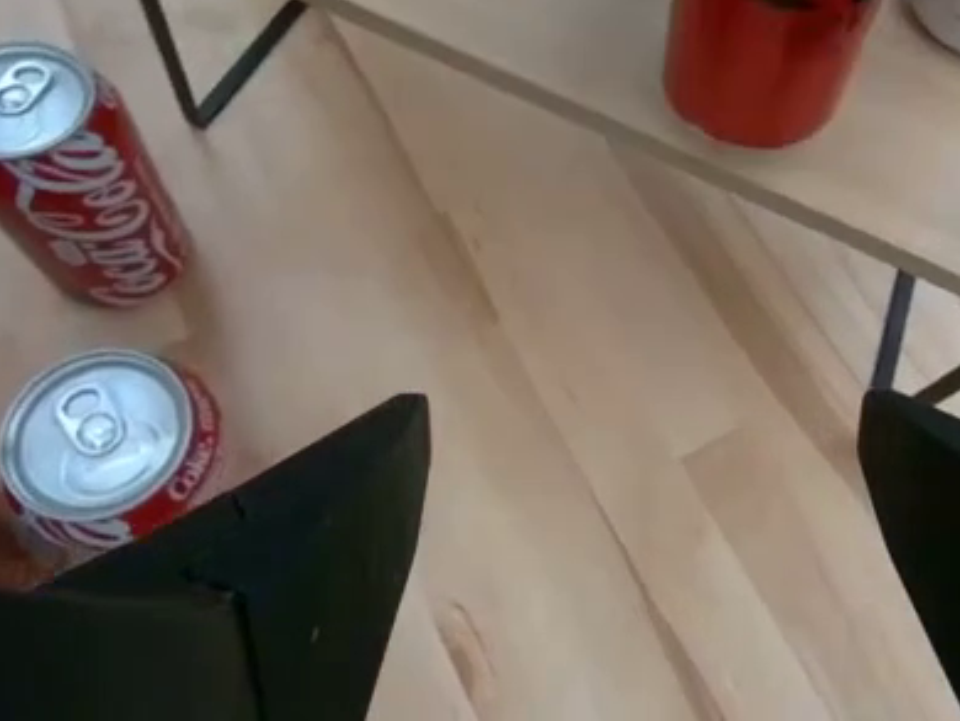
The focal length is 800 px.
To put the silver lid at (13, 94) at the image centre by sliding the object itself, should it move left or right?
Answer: Right.
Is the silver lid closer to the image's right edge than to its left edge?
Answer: No.
